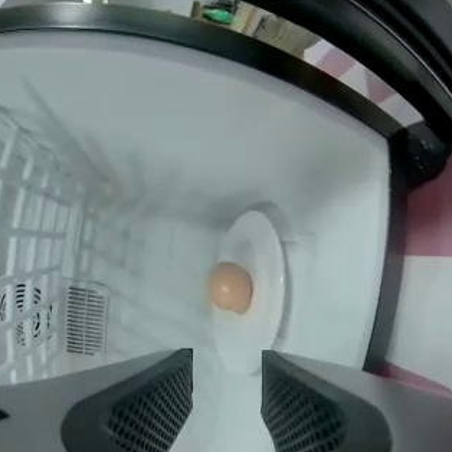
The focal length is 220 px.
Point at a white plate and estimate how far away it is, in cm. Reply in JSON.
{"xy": [249, 243], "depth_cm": 21.1}
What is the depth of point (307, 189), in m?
0.146
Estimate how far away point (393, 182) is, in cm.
9.9
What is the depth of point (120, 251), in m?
0.260
